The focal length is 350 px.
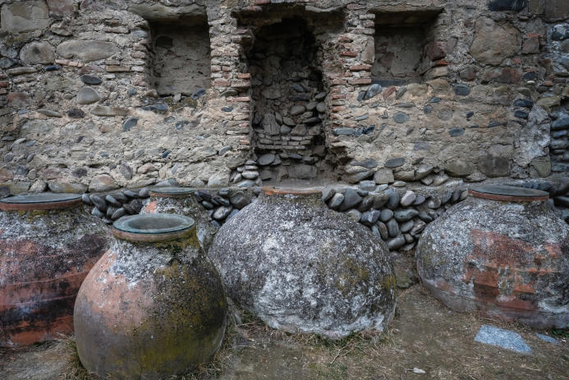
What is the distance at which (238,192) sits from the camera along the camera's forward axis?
4231mm

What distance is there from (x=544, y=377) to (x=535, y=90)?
3631 millimetres

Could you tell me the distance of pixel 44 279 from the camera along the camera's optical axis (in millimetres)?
2336

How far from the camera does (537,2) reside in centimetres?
458

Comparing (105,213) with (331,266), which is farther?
(105,213)

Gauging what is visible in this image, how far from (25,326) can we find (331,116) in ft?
12.3

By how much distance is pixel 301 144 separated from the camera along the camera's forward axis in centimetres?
534

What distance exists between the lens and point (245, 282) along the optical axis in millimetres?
2615

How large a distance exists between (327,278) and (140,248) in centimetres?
128

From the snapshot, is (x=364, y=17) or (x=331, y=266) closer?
(x=331, y=266)

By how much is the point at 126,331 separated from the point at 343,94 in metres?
3.59

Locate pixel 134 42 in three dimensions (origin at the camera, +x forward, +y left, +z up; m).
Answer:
(4.23, 1.81, 1.75)

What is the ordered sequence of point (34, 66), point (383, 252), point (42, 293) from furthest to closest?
point (34, 66)
point (383, 252)
point (42, 293)

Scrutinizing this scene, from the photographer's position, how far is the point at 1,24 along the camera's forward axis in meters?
4.16

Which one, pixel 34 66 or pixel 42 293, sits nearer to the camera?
pixel 42 293

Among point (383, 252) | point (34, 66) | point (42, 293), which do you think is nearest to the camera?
point (42, 293)

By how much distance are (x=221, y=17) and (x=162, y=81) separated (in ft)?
3.72

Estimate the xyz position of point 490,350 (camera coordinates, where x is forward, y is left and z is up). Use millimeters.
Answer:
(2635, -1507, -1187)

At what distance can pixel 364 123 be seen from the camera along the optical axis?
4.48 m

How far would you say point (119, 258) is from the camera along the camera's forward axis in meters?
2.04

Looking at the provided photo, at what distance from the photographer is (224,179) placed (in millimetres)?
4386

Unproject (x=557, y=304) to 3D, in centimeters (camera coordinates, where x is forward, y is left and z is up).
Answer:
(289, -215, -91)

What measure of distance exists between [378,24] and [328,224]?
3.20 metres
